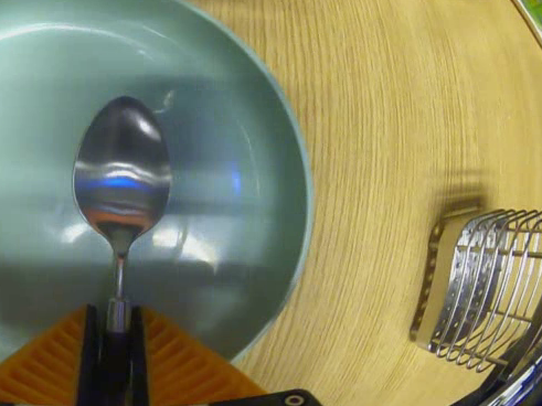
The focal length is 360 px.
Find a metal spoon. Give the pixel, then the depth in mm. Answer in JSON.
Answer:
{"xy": [121, 169], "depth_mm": 130}

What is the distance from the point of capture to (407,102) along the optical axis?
0.695 ft

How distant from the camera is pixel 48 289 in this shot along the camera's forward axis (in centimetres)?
13.6

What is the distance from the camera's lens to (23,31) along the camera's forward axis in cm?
11.6

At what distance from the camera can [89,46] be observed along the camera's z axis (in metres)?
0.13

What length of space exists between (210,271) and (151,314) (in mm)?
37

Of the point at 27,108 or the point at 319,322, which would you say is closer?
the point at 27,108

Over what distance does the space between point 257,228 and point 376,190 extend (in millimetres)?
82

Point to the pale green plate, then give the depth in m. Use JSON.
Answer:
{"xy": [242, 85], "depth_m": 0.146}

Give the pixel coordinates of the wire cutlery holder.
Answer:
(501,285)

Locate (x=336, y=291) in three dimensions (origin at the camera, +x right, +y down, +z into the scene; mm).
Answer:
(40, 56, 198)

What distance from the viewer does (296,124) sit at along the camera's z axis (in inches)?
5.66

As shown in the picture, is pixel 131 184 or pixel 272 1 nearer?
pixel 131 184

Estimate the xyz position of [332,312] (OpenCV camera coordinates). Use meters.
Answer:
(0.040, 0.070, 0.198)

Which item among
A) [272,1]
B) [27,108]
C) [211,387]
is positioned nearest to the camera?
[211,387]

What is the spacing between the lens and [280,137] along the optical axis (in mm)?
148

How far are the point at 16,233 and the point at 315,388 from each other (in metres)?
0.20

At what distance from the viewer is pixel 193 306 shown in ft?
0.51

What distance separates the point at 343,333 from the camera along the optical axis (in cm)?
20.4

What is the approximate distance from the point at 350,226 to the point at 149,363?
5.21 inches
